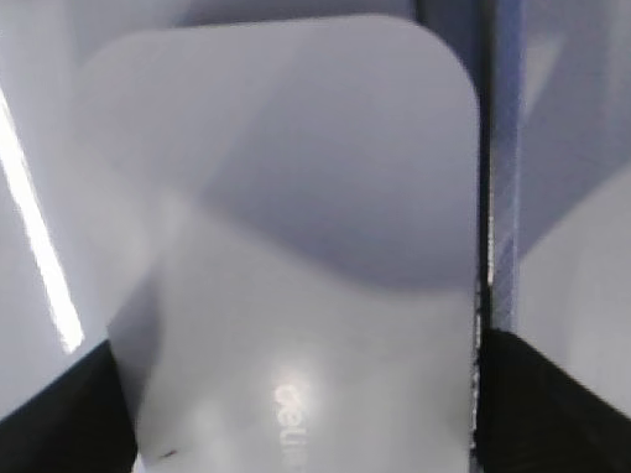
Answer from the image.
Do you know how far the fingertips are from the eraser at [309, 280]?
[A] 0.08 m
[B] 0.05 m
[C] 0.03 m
C
